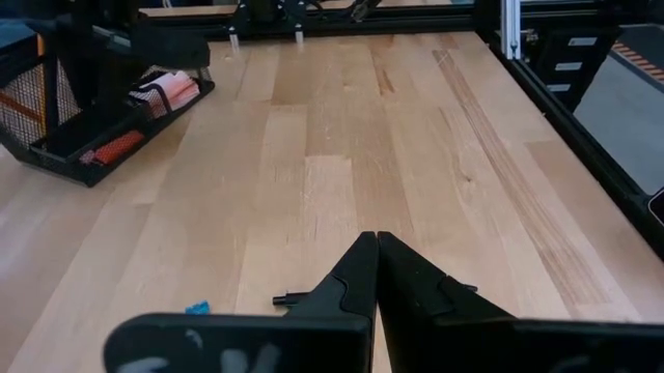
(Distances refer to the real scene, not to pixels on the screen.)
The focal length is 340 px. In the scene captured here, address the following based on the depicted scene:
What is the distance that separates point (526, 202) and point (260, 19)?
0.484 metres

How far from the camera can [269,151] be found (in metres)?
0.359

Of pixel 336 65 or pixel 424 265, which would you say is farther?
pixel 336 65

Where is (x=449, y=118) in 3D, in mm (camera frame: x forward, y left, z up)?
(395, -135, 85)

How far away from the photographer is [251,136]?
0.379 m

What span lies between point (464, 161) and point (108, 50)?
342 millimetres

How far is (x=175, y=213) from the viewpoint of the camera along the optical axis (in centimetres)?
30.2

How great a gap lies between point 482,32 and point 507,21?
63 mm

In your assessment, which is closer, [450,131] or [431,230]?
[431,230]

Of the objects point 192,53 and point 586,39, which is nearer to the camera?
point 192,53

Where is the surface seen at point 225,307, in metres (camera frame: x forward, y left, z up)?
(0.241, 0.079, -0.084)

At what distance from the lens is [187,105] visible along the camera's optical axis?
1.369 ft

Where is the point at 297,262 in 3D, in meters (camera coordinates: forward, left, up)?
(0.265, 0.030, -0.057)

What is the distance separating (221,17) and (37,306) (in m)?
0.517

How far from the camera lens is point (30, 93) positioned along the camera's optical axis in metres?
0.316

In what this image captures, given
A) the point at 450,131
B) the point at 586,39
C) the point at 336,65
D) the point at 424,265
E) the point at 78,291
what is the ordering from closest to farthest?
the point at 424,265 < the point at 78,291 < the point at 450,131 < the point at 336,65 < the point at 586,39

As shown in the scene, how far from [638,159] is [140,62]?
6.510ft

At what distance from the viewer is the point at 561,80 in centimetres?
62.6

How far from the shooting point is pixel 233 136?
1.245ft

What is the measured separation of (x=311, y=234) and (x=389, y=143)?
14.3 centimetres

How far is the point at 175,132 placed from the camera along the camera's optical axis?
0.388 m

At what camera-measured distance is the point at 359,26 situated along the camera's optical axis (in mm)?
553

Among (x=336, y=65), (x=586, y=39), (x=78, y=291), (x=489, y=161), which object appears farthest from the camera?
(x=586, y=39)
